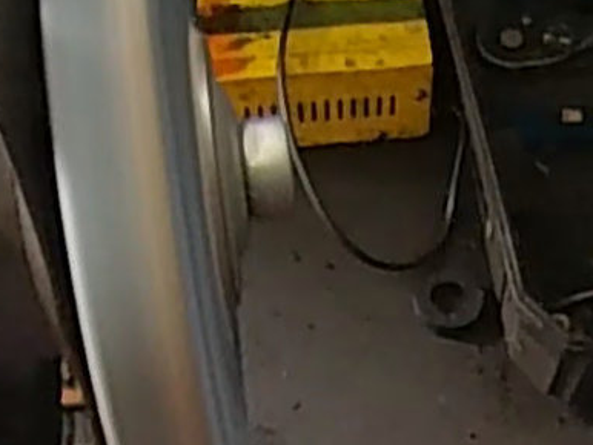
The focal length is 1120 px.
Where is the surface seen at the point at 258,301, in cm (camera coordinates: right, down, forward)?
(-2.2, 4.6, 65.4)

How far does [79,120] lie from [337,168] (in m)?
0.560

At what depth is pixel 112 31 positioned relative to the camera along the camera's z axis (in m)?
0.150

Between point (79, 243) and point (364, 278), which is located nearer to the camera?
point (79, 243)

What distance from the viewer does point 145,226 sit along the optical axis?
0.149m

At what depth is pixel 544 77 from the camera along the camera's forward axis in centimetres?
67.6

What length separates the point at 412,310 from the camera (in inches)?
25.38

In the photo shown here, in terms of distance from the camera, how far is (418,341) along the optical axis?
636mm

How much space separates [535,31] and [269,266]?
22.1cm

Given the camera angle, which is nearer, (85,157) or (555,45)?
(85,157)

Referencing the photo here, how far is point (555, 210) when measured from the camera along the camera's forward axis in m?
0.684

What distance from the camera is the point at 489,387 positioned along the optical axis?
617 millimetres

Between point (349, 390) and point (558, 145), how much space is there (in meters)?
0.202

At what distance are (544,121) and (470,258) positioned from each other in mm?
100

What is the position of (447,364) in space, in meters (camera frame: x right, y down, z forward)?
(0.086, 0.081, 0.627)

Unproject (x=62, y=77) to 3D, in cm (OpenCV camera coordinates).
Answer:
(-3.0, -1.9, 14.9)

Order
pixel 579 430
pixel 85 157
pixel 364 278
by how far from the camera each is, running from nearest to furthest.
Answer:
pixel 85 157, pixel 579 430, pixel 364 278

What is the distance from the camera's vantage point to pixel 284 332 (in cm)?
64.5

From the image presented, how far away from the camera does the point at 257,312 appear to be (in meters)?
0.655

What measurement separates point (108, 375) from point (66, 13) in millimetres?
48

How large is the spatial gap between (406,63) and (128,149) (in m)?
0.525

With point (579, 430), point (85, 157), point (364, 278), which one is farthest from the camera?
point (364, 278)

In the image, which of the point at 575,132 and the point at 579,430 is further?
the point at 575,132
